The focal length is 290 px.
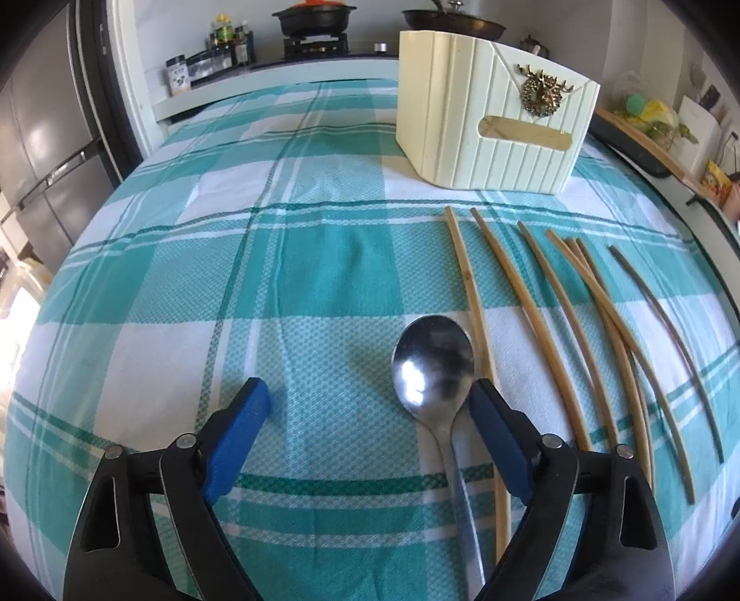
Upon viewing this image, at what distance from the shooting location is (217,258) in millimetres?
163

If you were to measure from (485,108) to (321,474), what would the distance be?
0.754 feet

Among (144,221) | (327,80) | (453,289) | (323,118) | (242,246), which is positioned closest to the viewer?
(453,289)

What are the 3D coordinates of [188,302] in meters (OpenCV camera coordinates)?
(-0.104, -0.002, 0.143)

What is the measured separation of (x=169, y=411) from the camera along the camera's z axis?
0.347 feet

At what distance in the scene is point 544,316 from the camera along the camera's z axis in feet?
0.45

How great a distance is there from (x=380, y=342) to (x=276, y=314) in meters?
0.05

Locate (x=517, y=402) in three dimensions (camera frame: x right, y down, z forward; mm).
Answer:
(66, 43, 109)

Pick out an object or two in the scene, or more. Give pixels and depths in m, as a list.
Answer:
- metal spoon (434, 370): 0.104 m
- cream utensil holder (490, 124): 0.160 m

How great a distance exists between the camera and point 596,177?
0.25 m

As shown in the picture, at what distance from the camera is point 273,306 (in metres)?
0.14

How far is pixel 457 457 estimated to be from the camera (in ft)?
0.32

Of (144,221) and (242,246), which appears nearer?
(242,246)

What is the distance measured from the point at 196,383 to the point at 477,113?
0.766ft

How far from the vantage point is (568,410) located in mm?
103

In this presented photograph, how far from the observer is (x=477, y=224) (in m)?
0.18

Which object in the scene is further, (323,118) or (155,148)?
(155,148)

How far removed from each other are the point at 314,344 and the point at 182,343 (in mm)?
73
